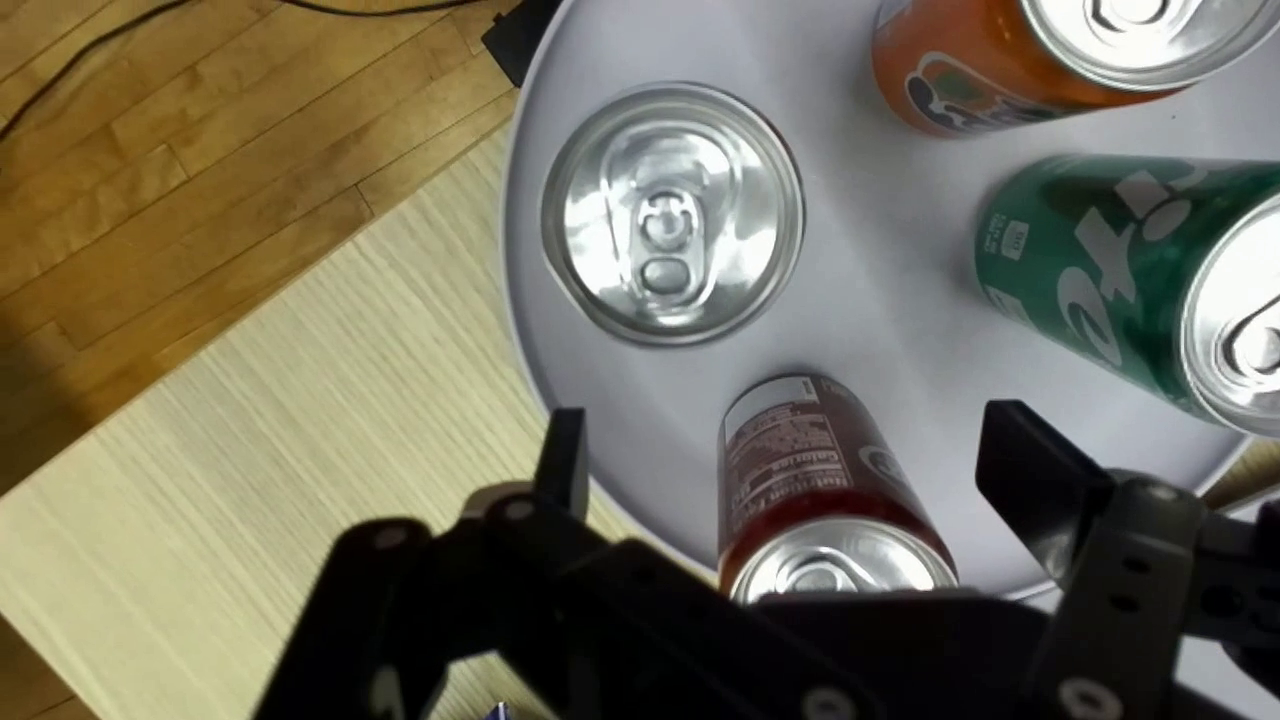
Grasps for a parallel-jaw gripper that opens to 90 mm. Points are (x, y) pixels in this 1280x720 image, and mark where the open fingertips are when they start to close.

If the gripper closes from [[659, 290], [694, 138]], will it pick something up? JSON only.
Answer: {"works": false, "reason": "too_narrow"}

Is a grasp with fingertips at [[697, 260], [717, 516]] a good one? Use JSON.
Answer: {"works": false, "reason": "finger_hits_object"}

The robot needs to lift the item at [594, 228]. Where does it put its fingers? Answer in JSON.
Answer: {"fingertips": [[551, 117], [801, 312]]}

